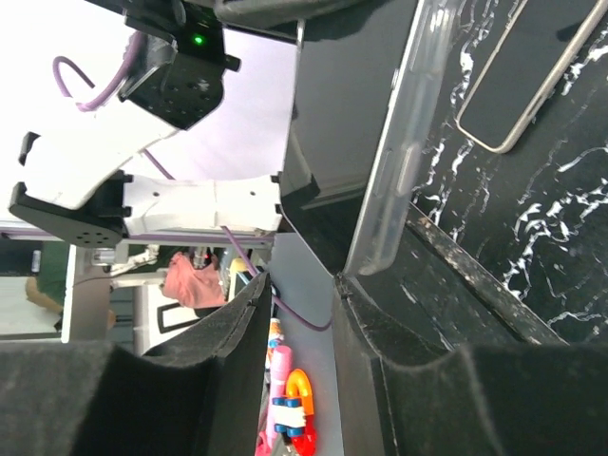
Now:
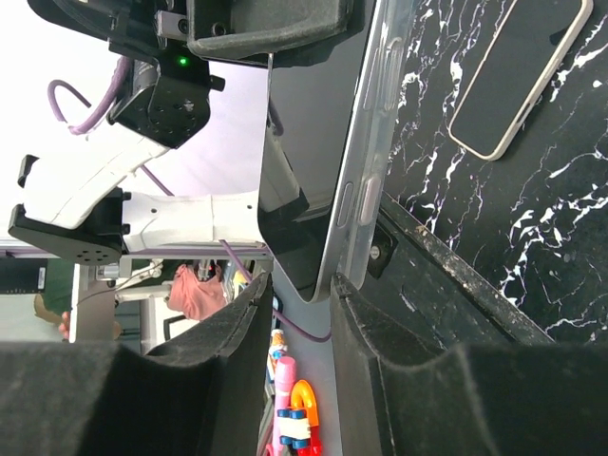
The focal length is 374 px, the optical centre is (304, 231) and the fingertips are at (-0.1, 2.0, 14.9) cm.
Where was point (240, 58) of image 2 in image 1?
[268, 27]
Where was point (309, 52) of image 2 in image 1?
[344, 20]
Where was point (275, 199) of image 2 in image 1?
[287, 184]
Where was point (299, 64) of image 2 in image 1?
[329, 36]
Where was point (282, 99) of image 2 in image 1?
[304, 76]
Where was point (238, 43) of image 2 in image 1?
[273, 5]
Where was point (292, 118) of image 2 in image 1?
[308, 99]
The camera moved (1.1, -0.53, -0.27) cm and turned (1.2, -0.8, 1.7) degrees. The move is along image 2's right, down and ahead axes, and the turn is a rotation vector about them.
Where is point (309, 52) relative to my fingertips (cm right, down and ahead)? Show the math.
In image 1: (344, 20)
Lens distortion: small
With the camera's turn undone = (344, 20) rotated by (-1.2, 0.8, -1.7) degrees = (343, 29)
Shift in x = 343 - 309 = 34 px
Pixels from centre = 343 - 304 = 39 px
Depth = (focal length * move right - pixels from centre * move ahead) / shift = (374 * 1.1 - 39 * (-0.27)) / 34 = (411.4 - (-10.53)) / 34 = 421.93 / 34 = 12.4 cm
Right of the camera = (x - centre x) * depth / focal length = (309 - 304) * 12.4 / 374 = 0.2 cm
Down from the camera = (y - centre y) * depth / focal length = (52 - 231) * 12.4 / 374 = -5.9 cm
From the fingertips = (right, down, depth) - fingertips = (0.2, -5.9, 12.4) - (-0.1, 2.0, 14.9) = (0.3, -7.9, -2.5) cm
Between the fingers? no
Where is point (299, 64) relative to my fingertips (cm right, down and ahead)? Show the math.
In image 1: (329, 36)
Lens distortion: small
With the camera's turn undone = (329, 36) rotated by (-1.2, 0.8, -1.7) degrees = (328, 45)
Shift in x = 328 - 299 = 29 px
Pixels from centre = 328 - 304 = 24 px
Depth = (focal length * move right - pixels from centre * move ahead) / shift = (374 * 1.1 - 24 * (-0.27)) / 29 = (411.4 - (-6.48)) / 29 = 417.88 / 29 = 14.4 cm
Right of the camera = (x - centre x) * depth / focal length = (299 - 304) * 14.4 / 374 = -0.2 cm
Down from the camera = (y - centre y) * depth / focal length = (64 - 231) * 14.4 / 374 = -6.4 cm
From the fingertips = (right, down, depth) - fingertips = (-0.2, -6.4, 14.4) - (-0.1, 2.0, 14.9) = (-0.1, -8.4, -0.5) cm
Between the fingers? no
